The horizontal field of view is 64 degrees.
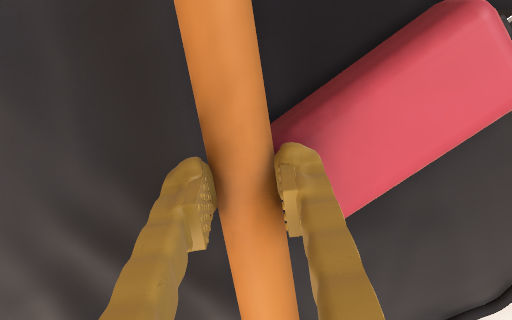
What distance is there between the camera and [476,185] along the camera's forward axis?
0.24 m

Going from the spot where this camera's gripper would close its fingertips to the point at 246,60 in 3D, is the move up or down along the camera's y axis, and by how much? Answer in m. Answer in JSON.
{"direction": "up", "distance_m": 0.044}

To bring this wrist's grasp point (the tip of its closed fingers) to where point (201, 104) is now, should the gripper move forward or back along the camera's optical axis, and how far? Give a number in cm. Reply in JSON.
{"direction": "back", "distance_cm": 1.9}

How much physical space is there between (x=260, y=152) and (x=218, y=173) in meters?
0.02

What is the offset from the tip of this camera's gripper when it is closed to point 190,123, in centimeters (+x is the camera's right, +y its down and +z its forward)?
(-3.1, -2.9, 5.3)

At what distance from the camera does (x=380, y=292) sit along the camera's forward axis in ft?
0.88

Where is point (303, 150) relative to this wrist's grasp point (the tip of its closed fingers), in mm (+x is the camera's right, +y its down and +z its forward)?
(23, -12, -12)

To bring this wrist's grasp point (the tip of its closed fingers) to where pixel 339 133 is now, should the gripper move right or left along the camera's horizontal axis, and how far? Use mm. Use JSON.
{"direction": "right", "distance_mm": 42}

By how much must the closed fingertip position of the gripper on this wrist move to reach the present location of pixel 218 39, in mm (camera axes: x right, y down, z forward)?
(-8, -50, -31)

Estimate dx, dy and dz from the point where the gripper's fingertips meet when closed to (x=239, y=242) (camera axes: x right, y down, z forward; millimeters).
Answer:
(-2, 26, -2)

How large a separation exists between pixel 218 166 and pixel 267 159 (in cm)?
1.9

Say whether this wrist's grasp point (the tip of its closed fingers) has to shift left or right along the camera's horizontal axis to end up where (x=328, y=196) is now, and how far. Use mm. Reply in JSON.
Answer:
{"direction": "right", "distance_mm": 28}

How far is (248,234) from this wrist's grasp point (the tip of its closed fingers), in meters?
0.02

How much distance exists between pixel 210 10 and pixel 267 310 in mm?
126

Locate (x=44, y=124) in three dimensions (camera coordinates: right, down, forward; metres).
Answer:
(-0.115, -0.019, 0.223)

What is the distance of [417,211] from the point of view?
248mm

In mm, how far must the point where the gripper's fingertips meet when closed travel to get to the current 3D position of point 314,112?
45

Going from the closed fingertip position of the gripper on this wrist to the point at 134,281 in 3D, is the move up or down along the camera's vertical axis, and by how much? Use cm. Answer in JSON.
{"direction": "down", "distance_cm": 2.1}

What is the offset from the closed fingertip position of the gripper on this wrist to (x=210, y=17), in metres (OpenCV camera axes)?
(-0.011, -0.057, -0.034)

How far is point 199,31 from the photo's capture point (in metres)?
0.14
